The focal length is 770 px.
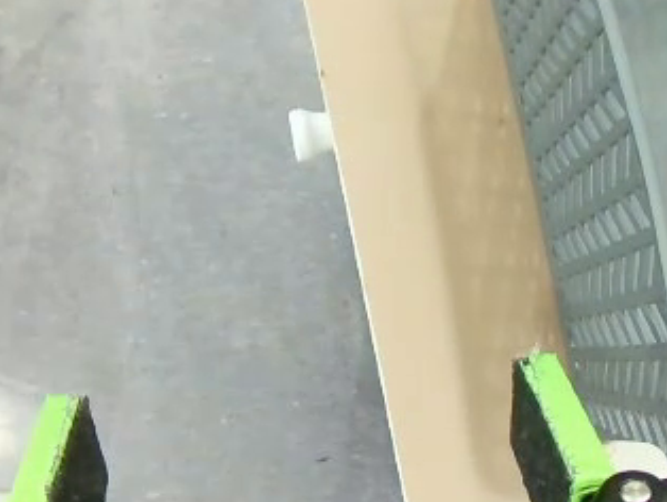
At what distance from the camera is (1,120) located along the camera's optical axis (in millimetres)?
1231

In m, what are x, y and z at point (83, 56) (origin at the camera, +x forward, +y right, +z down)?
(1.246, -0.432, -0.329)

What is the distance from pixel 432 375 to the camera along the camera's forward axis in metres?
0.325

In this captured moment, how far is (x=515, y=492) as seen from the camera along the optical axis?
12.53 inches

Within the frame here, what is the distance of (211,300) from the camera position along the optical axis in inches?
47.12

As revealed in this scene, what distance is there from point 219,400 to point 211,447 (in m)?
0.076

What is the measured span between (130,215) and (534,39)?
1002 millimetres

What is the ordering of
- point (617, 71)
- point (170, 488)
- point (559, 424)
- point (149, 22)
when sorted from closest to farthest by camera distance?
point (559, 424), point (617, 71), point (170, 488), point (149, 22)

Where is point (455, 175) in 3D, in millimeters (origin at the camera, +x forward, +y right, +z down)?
(337, 54, -33)

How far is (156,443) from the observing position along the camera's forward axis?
1.165 meters

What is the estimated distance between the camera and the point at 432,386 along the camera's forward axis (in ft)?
1.063

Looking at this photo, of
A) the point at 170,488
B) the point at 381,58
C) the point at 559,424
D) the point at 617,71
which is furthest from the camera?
the point at 170,488

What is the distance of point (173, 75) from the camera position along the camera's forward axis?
4.075ft

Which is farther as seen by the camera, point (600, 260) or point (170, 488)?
point (170, 488)

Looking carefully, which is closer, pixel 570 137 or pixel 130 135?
pixel 570 137

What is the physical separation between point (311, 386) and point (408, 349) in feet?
2.872

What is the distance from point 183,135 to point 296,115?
0.615 feet

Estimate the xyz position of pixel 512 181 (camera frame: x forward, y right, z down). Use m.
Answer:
(0.337, 0.081, -0.030)

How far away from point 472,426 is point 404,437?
3.0 centimetres

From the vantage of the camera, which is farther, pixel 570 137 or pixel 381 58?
pixel 381 58

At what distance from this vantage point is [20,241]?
1.202 meters

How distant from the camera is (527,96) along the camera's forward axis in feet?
1.063

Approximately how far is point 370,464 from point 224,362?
0.277 m
